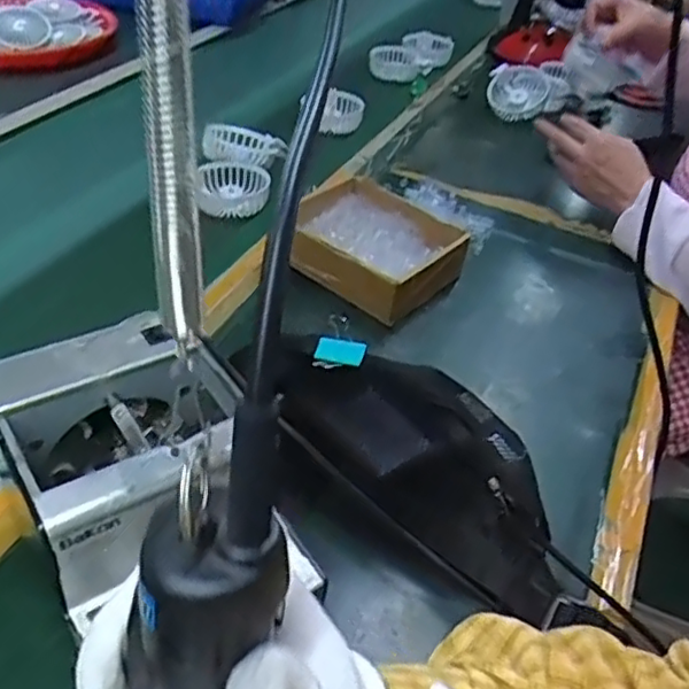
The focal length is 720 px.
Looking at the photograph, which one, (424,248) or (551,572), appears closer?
(551,572)

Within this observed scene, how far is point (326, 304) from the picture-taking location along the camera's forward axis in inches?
27.06

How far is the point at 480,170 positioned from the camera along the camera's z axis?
3.102ft

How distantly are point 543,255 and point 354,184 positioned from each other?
0.727 ft

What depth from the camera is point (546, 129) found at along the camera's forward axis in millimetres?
779

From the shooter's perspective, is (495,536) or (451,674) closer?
(451,674)

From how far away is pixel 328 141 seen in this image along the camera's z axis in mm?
884

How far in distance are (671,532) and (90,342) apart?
50.61 inches

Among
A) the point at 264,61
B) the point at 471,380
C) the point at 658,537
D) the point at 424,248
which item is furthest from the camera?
the point at 658,537

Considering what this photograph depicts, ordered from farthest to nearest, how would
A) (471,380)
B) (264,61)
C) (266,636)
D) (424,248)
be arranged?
(264,61) → (424,248) → (471,380) → (266,636)

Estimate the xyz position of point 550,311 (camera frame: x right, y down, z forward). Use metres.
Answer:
(0.205, -0.033, 0.719)

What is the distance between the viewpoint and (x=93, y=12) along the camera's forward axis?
3.479 ft

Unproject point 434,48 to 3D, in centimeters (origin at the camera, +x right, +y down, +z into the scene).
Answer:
(12.5, -40.9, 99.9)

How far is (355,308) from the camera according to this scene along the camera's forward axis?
685mm

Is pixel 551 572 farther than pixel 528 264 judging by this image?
No

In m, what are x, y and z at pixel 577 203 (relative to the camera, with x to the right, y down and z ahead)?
(0.265, -0.160, 0.824)

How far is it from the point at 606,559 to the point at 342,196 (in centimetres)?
41.6

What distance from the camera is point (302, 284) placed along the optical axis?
2.291 ft

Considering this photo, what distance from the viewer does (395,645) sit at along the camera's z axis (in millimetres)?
451

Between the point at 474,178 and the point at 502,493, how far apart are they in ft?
1.783

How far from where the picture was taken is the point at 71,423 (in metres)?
0.407

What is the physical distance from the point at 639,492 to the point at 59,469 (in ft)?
1.377

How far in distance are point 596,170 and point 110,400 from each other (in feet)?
1.851
